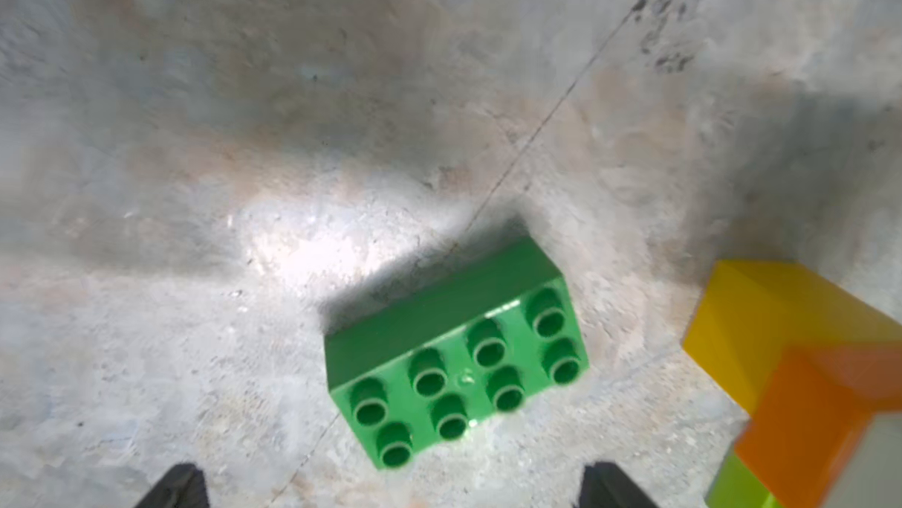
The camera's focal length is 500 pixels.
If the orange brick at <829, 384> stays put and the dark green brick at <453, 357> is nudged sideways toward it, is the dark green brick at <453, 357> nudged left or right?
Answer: right
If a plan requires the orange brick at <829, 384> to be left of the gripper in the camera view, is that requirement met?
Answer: no
